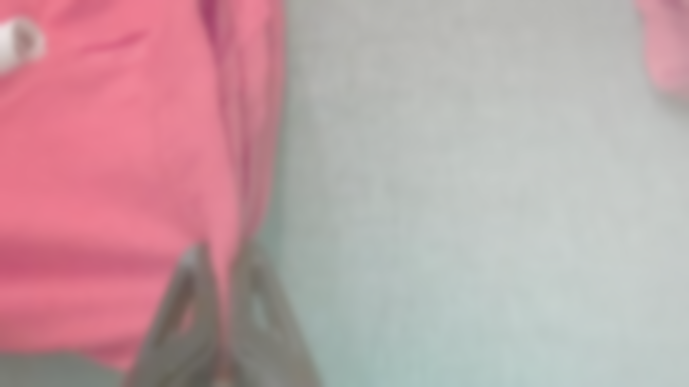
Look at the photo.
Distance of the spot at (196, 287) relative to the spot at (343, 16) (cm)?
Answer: ~10 cm
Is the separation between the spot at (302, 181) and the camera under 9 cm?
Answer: no
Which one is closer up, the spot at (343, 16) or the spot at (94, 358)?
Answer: the spot at (94, 358)
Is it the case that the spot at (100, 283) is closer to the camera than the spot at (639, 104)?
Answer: yes
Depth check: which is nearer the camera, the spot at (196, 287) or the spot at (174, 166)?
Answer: the spot at (196, 287)
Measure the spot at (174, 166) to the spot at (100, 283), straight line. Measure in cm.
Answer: ~3 cm
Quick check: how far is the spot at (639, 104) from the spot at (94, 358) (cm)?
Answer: ~14 cm
